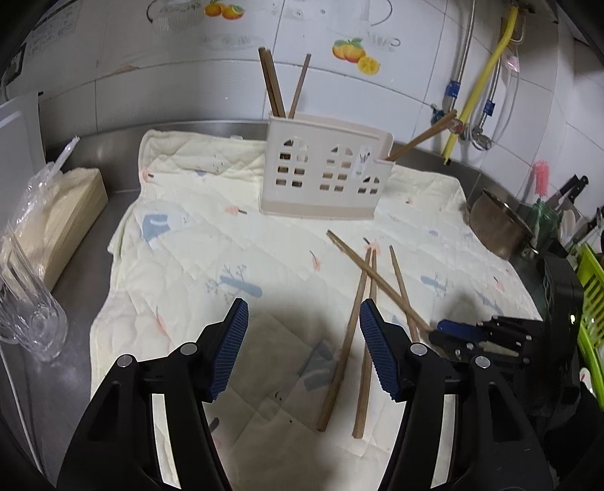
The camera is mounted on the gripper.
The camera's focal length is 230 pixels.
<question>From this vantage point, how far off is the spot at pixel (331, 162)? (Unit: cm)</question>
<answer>29.7 cm</answer>
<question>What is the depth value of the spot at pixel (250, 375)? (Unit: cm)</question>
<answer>16.5 cm</answer>
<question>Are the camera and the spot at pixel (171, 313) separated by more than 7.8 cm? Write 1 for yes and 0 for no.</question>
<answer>1</answer>
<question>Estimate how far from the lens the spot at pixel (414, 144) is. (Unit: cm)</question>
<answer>28.7 cm</answer>
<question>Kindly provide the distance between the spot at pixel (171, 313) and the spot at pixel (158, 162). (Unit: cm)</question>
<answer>26.4 cm</answer>
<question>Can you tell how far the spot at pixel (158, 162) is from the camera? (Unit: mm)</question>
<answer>313 mm</answer>
